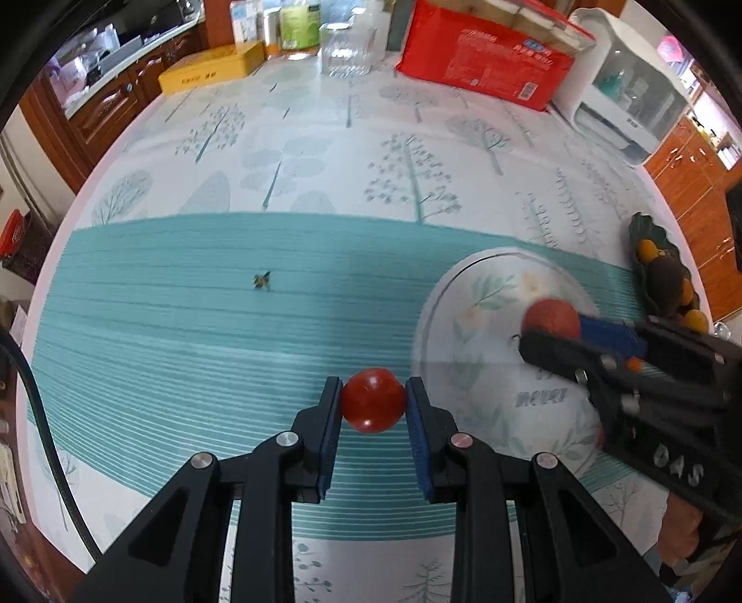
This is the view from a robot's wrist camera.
Q1. need width of the smooth red cherry tomato located at <372, 402>
Use cm.
A1. 2.6 centimeters wide.

Q2. the depth at the smooth red cherry tomato located at <372, 402>, in cm?
A2. About 10.9 centimeters from the camera.

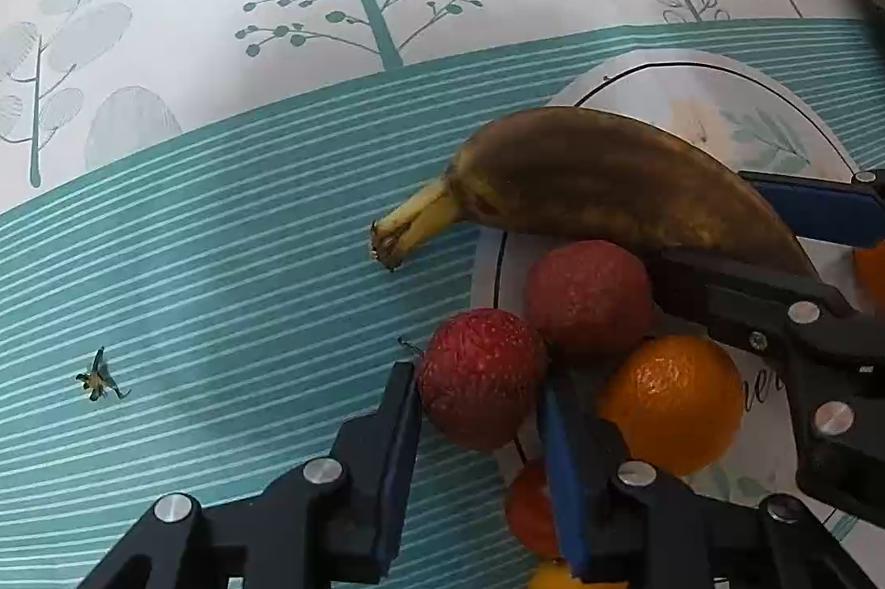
Q3. need width of the small red fruit located at <484, 360>
Use cm.
A3. 2.7 centimeters wide.

Q4. the depth at the banana, in cm?
A4. About 11.8 centimeters from the camera.

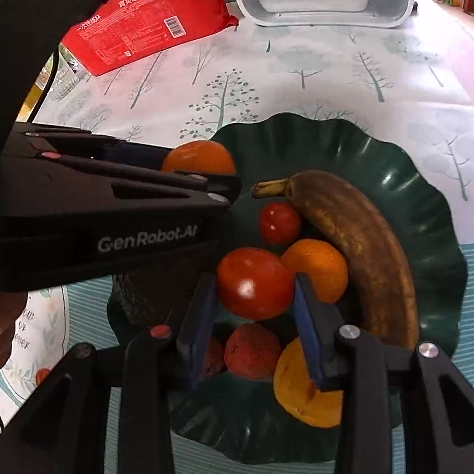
Q5. need width of the red tomato located at <256, 287>
Use cm.
A5. 3.3 centimeters wide.

Q6. the depth at the dark green plate, in cm?
A6. About 13.1 centimeters from the camera.

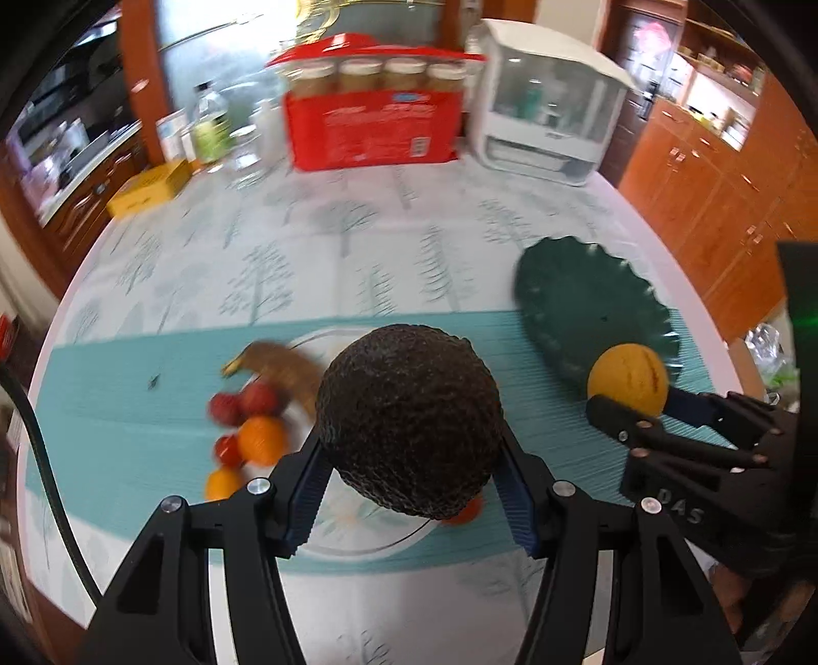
Q7. need width of the avocado
Use cm.
A7. 6.1 centimeters wide.

Q8. the depth at the white appliance, in cm?
A8. About 38.2 centimeters from the camera.

